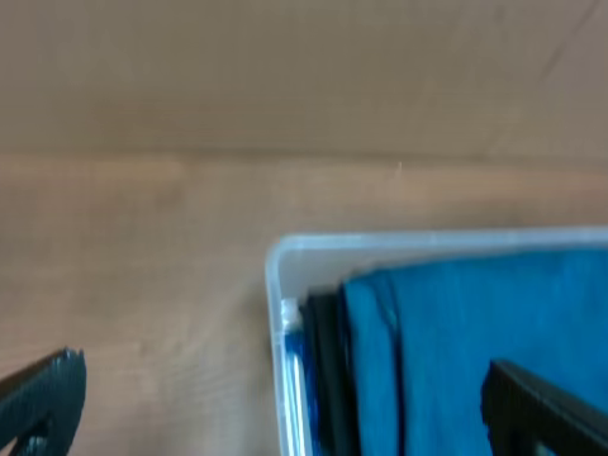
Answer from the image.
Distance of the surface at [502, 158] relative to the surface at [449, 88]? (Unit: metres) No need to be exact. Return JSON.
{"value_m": 0.19}
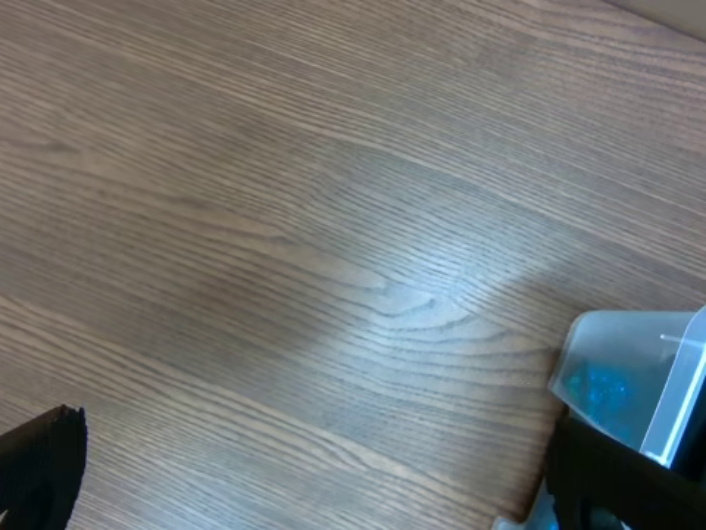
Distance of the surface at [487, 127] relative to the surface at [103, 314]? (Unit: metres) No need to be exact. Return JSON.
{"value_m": 0.32}
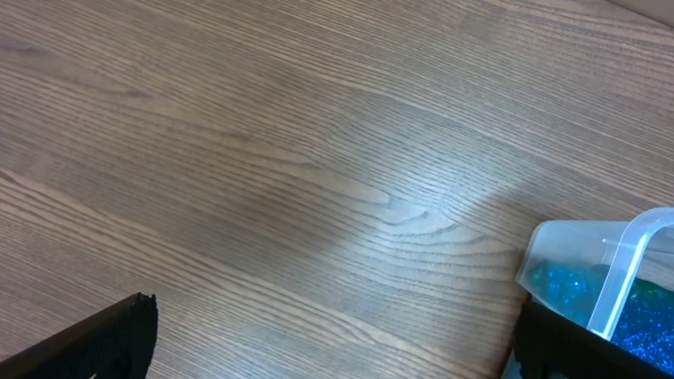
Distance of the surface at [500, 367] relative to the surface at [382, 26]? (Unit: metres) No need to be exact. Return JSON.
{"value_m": 0.35}
